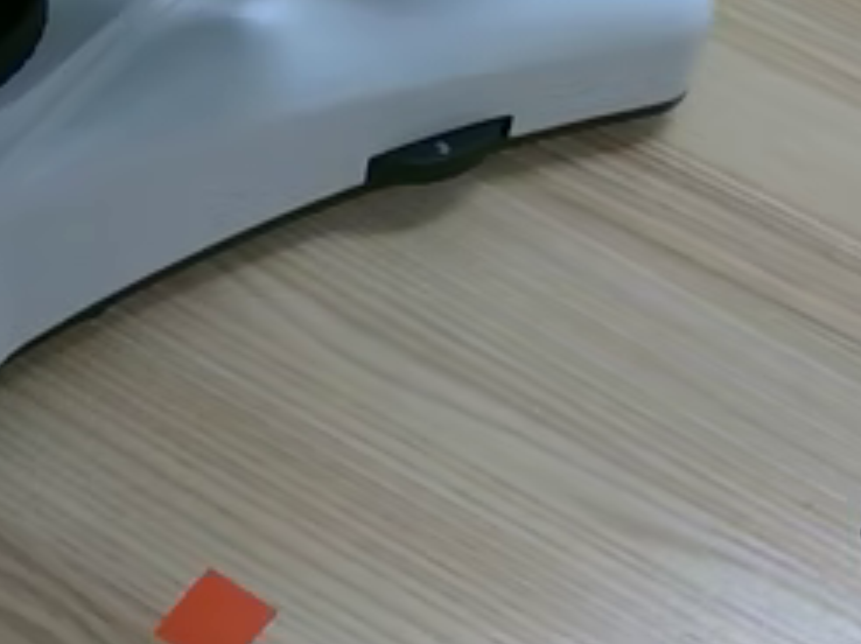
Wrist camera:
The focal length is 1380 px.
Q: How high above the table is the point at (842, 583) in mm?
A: It's 0 mm up.
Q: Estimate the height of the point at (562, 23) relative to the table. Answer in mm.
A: It's 44 mm up.
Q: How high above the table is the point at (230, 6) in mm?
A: It's 65 mm up.
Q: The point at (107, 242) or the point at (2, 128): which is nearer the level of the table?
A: The point at (107, 242) is lower.
